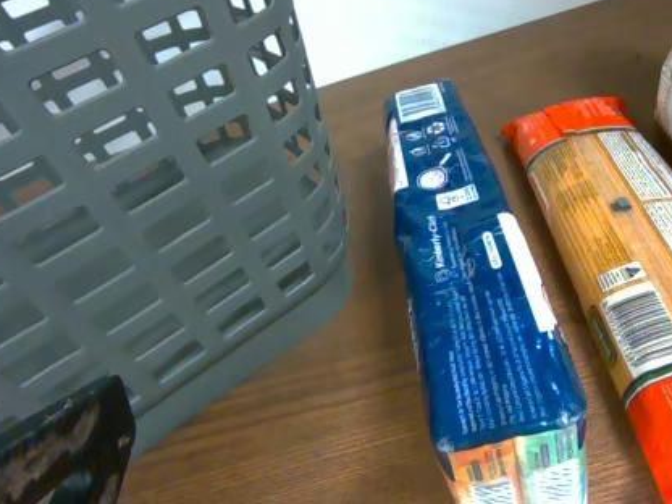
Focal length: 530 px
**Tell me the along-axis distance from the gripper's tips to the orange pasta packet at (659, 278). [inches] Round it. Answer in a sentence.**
The approach depth from the fingertips to the orange pasta packet at (659, 278) is about 6 in.

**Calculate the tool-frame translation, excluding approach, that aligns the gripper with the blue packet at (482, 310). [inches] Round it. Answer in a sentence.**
The sideways and vertical offset from the gripper's axis to the blue packet at (482, 310) is 1 in to the right and 2 in down.

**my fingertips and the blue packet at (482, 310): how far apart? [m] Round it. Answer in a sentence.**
Right now, the blue packet at (482, 310) is 0.12 m from the gripper tips.

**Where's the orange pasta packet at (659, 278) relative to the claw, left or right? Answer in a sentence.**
The lateral correction needed for the orange pasta packet at (659, 278) is to the right.

